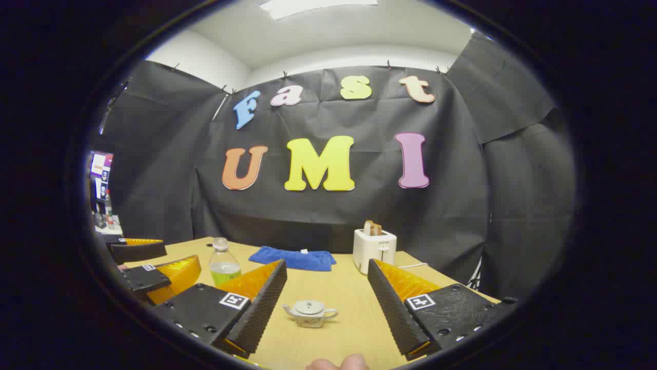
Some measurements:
### From the camera's point of view, which is nearer: the cloth at pixel (x=294, y=258) or the teapot at pixel (x=310, y=313)?
A: the cloth
B: the teapot
B: the teapot

### How far off is the surface at (x=318, y=128) from the surface at (x=317, y=98)?
A: 202 millimetres
B: 298 millimetres
B: 298 millimetres

### What's the depth of the surface at (x=252, y=119) in this frame?
A: 472 millimetres
B: 2207 millimetres
C: 218 millimetres
D: 1020 millimetres
D: 1020 millimetres

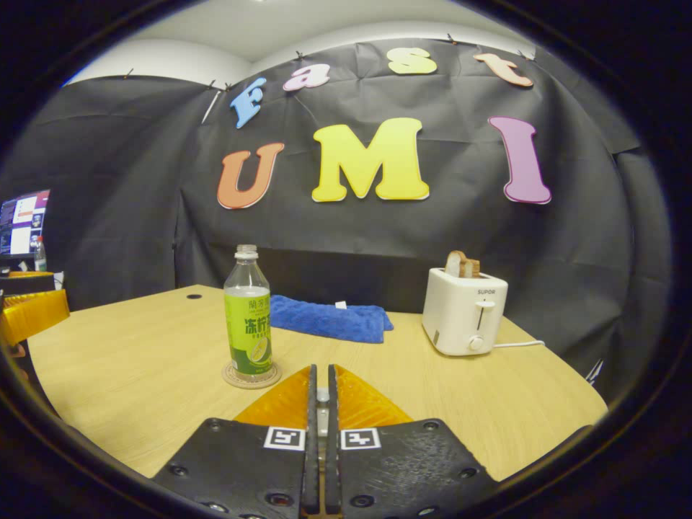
### From the camera's point of view, which is nearer: the single wooden desk at pixel (x=151, y=375) or the folded blue towel at pixel (x=328, y=318)?
A: the folded blue towel
B: the single wooden desk
B: the single wooden desk

### How far off is the folded blue towel at pixel (x=328, y=318) from the white toaster at pixel (x=464, y=311)?
A: 449 millimetres
B: 162 millimetres
C: 227 millimetres
D: 319 millimetres
D: 319 millimetres

### What's the depth of the white toaster at pixel (x=464, y=311) in this frame?
A: 666 millimetres
B: 386 millimetres
B: 386 millimetres

